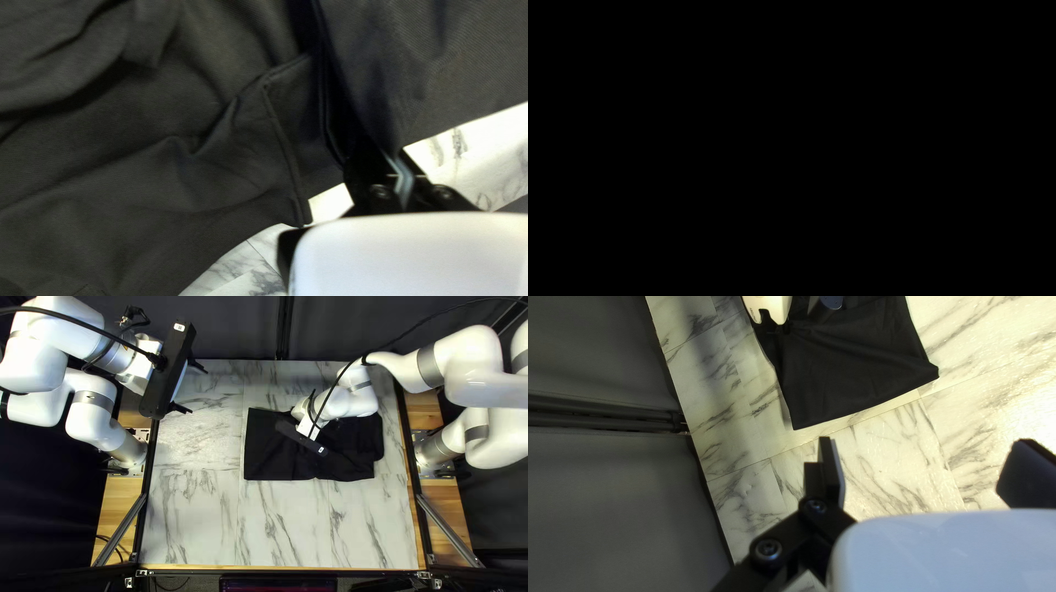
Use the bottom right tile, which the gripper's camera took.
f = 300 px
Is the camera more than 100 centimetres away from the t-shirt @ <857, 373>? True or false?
false
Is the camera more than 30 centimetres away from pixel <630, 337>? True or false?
true
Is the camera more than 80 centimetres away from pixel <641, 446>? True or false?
false
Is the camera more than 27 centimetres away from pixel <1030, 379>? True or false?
true
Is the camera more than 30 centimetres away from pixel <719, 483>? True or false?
true
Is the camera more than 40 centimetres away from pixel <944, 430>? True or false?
true
